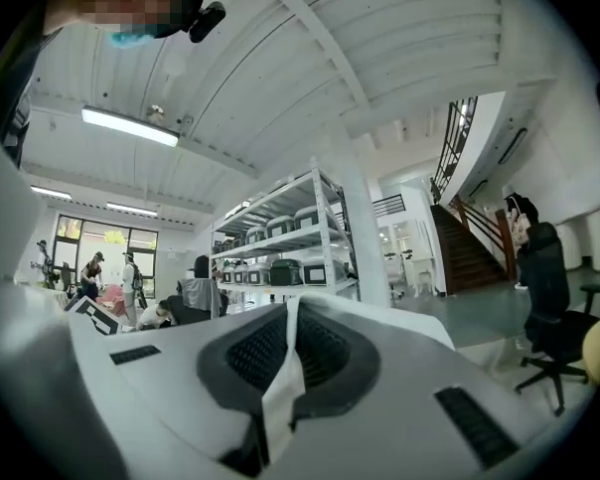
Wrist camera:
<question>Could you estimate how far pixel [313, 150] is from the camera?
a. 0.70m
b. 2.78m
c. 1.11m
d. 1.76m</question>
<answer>d</answer>
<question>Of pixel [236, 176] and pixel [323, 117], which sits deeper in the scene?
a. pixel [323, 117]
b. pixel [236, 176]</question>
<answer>b</answer>
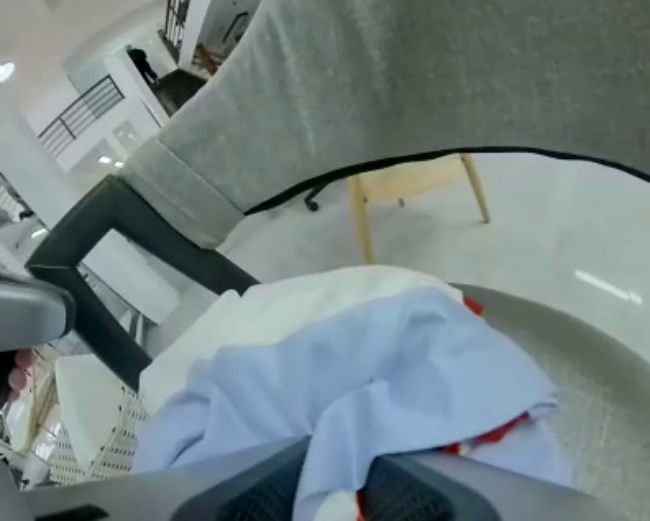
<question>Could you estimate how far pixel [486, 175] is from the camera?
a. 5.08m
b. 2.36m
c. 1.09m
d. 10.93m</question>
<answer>c</answer>
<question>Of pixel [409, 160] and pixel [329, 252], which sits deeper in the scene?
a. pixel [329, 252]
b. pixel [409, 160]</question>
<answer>a</answer>
